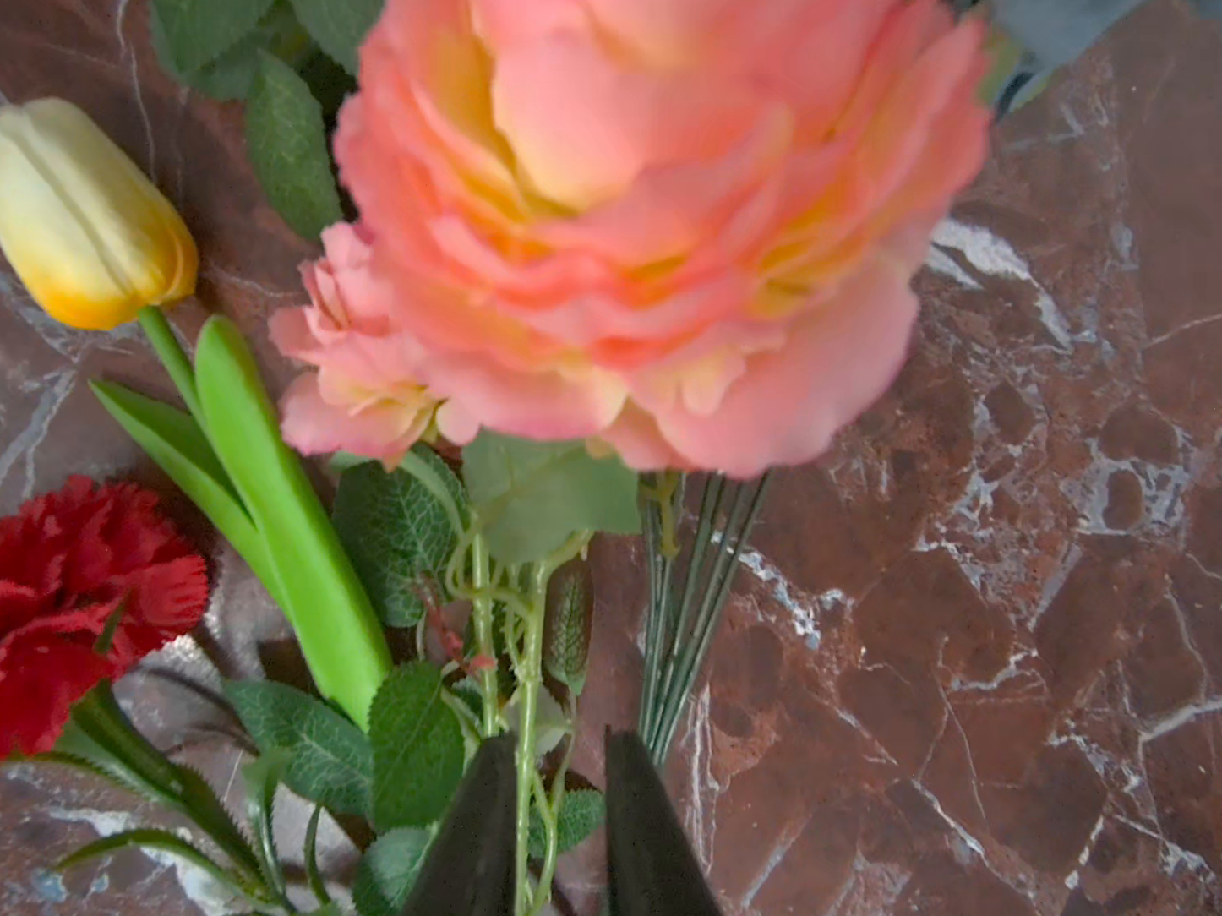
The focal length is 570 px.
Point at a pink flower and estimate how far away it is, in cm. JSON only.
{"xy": [662, 141], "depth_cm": 5.0}
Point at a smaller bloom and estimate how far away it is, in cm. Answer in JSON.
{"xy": [358, 406], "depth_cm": 9.9}
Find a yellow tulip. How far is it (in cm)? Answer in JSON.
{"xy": [94, 237], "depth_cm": 11.5}
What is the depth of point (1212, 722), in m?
0.211
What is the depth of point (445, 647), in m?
0.152
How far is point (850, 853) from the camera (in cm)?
19.5
